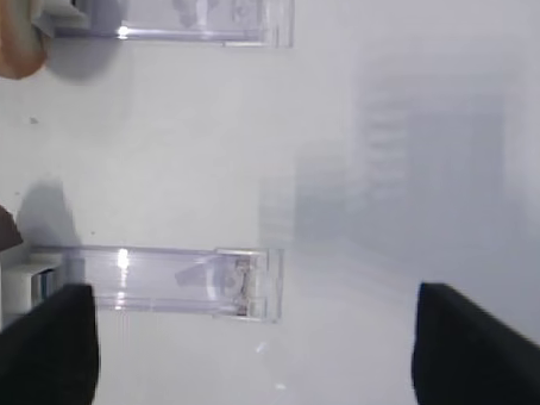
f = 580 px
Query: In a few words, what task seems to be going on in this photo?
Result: Possibly handling items on a table
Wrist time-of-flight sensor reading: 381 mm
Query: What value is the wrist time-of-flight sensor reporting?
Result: The wrist time-of-flight sensor is reporting 381 mm.
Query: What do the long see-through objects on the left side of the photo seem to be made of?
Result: They seem to be made of clear plastic.
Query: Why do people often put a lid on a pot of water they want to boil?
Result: A lid traps heat and steam, so the water boils sooner.
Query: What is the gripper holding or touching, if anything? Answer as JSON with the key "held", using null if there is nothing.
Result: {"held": null}
Query: Determine whether the spot near (159, 280) is within 300mm of the end-effector fingertips. (yes/no)
Result: Yes.
